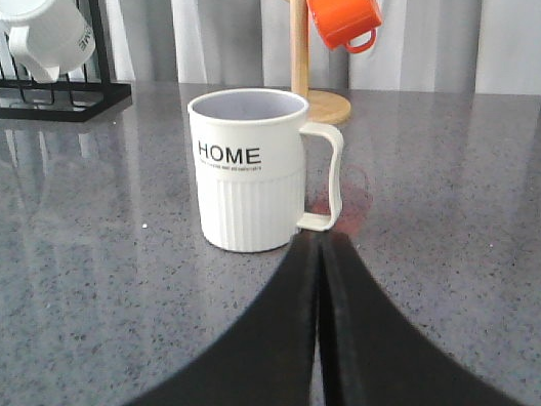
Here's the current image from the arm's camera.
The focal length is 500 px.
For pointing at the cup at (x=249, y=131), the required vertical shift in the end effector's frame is down.
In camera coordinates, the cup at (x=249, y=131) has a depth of 31 centimeters.
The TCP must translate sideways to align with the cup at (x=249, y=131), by 5 centimeters left.
